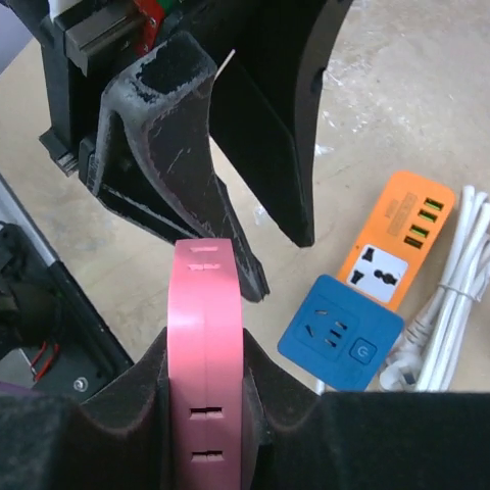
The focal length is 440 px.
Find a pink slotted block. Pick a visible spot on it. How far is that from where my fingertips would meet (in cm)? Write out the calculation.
Where the fingertips would meet: at (207, 329), depth ~ 14.8 cm
Pink slotted block: at (205, 337), depth ~ 9.6 cm
Forward = object depth - fingertip depth = 9.6 - 14.8 = -5.2 cm
Right of the fingertips ~ 0.0 cm
Down from the fingertips ~ -0.8 cm
Straight-line distance = sqrt(forward**2 + right**2 + down**2) = sqrt((-5.2)**2 + 0.0**2 + (-0.8)**2) = 5.3 cm
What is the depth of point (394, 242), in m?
0.326
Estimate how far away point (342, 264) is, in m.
0.366
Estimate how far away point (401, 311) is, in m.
0.346
